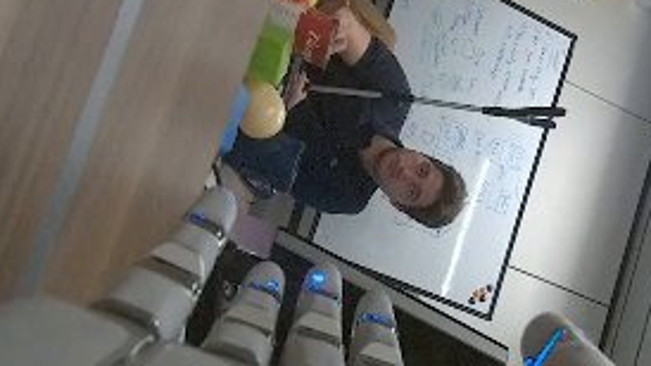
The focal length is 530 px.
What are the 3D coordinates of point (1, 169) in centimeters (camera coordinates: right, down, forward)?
(-11.3, -0.2, 21.7)

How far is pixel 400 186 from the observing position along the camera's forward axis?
1.49 metres

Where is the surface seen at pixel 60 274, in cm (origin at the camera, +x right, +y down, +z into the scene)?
(-13.0, 4.5, 29.3)

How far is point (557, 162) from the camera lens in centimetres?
227.3

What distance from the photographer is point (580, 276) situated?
2.21 m

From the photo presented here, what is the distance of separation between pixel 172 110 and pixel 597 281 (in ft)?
7.63

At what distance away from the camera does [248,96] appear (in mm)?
731

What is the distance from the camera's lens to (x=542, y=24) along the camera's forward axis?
2051 millimetres

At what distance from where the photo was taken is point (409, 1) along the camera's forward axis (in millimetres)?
2064

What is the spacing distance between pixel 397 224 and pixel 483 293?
42.7 centimetres

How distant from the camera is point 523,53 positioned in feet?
6.71

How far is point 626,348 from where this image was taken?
1999 millimetres

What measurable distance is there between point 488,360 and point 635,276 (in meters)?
1.81

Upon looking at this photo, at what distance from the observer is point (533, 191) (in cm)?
224.3

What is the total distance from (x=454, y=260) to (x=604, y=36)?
1.27 meters

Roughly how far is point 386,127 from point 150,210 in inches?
48.15

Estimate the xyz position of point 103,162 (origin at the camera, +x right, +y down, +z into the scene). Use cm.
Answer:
(-11.0, -0.7, 30.0)

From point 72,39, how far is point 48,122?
3.2cm

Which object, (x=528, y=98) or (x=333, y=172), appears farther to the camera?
(x=528, y=98)
